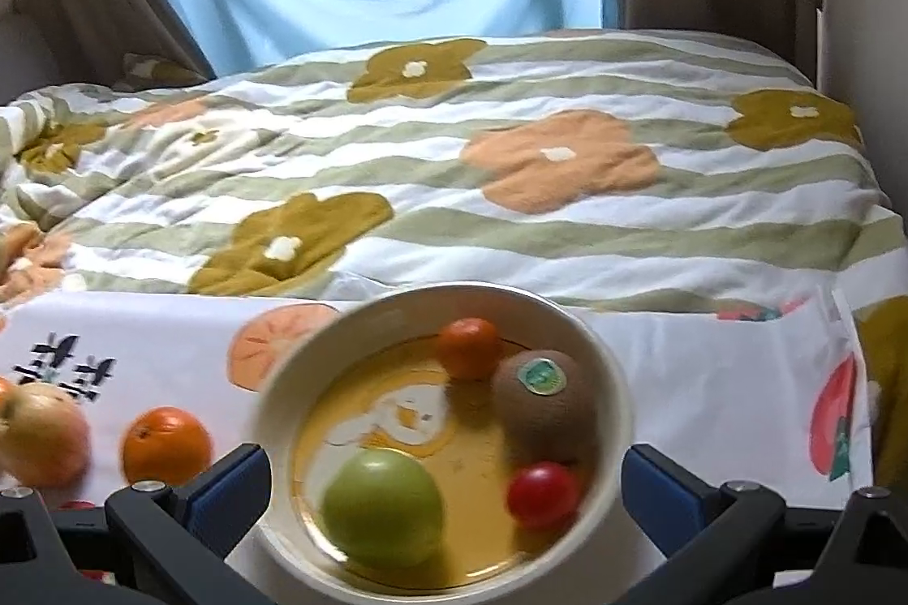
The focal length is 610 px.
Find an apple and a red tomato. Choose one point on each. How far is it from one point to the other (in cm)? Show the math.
Apple: at (38, 423), depth ≈ 32.1 cm
Red tomato: at (544, 492), depth ≈ 26.3 cm
Offset in the image plane ≈ 30.5 cm
Depth offset = 32.1 - 26.3 = 5.8 cm
Distance = √(offset in the image plane² + depth offset²) = √(30.5² + 5.8²) = 31.0 cm
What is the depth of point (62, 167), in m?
1.152
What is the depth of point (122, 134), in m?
1.207
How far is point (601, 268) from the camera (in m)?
0.681
